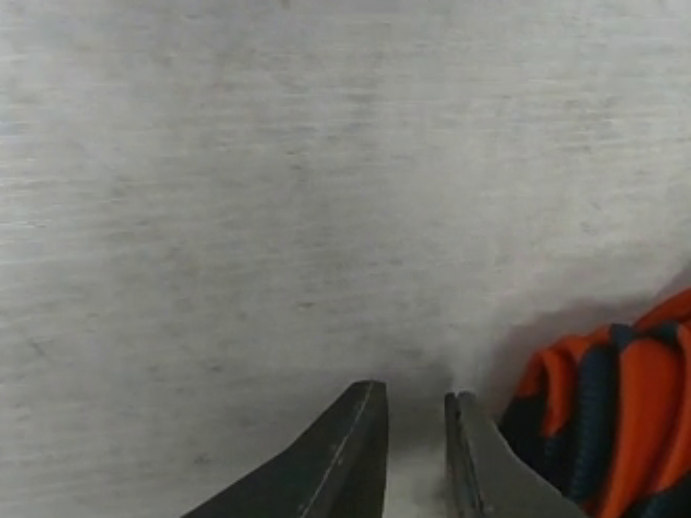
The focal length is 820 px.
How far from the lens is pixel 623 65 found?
0.457ft

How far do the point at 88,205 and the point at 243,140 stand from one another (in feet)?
0.080

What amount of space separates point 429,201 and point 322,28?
33mm

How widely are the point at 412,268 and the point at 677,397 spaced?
5.1 cm

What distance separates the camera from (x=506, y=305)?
152mm

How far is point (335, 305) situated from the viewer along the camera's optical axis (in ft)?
0.468

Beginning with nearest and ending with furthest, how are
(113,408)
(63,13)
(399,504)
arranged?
(63,13) → (113,408) → (399,504)

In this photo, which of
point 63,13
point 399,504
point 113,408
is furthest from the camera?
point 399,504

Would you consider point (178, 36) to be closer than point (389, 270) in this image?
Yes

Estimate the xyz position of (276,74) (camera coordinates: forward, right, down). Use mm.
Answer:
(126, -10, -27)

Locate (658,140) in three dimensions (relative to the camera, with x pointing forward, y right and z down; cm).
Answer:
(14.7, 5.7, -2.2)

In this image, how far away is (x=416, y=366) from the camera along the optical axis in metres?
0.152

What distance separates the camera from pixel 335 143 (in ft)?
0.433

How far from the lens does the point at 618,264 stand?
0.155 meters

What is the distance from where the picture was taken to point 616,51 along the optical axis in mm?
138

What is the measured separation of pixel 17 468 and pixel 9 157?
5.2 cm

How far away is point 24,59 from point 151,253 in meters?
0.032

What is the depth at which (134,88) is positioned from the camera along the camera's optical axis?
0.122m

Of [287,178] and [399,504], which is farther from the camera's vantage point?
[399,504]

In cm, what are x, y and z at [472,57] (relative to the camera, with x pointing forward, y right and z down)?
(13.2, 2.1, -3.2)

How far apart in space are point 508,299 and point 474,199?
0.071 feet

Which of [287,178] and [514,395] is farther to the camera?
[514,395]

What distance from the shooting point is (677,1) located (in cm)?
13.7
